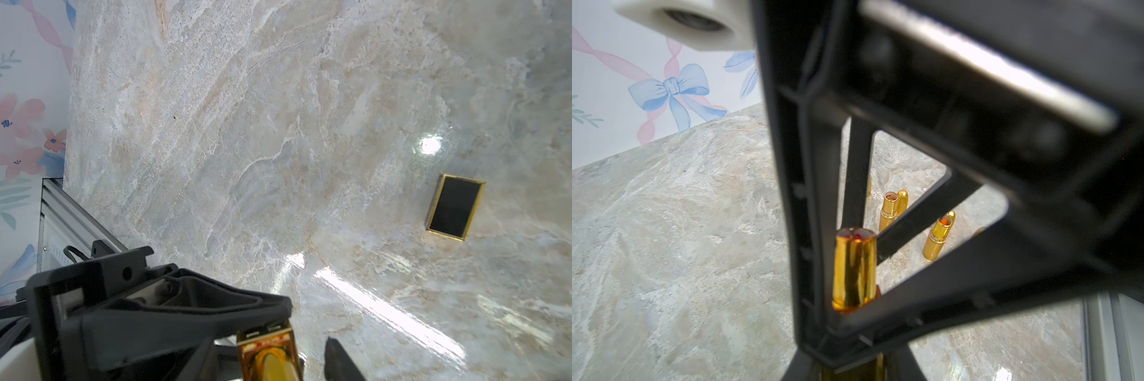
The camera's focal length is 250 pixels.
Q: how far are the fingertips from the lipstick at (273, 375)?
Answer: I estimate 1.5 cm.
